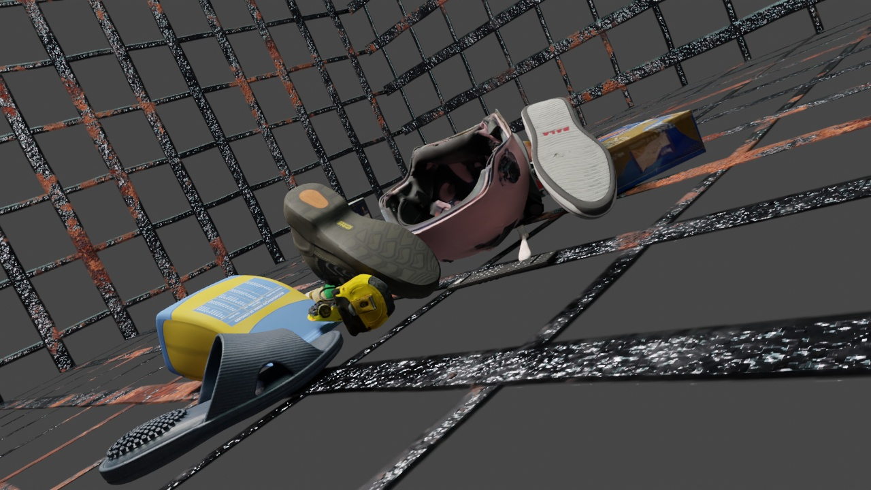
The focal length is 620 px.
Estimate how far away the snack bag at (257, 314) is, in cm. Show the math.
Edges: (162, 355), (314, 301)
Real size across the view ≈ 22.1 cm
Size in pixels = √((314 − 162)² + (355 − 301)²) = 161 px
Distance = focal length × real size / size in pixels = 620 × 22.1 / 161 = 85.1 cm
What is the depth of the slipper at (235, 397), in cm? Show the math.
Edges: (98, 469), (341, 332)
Real size across the view ≈ 28.2 cm
Size in pixels = √((341 − 98)² + (469 − 332)²) = 279 px
Distance = focal length × real size / size in pixels = 620 × 28.2 / 279 = 62.7 cm
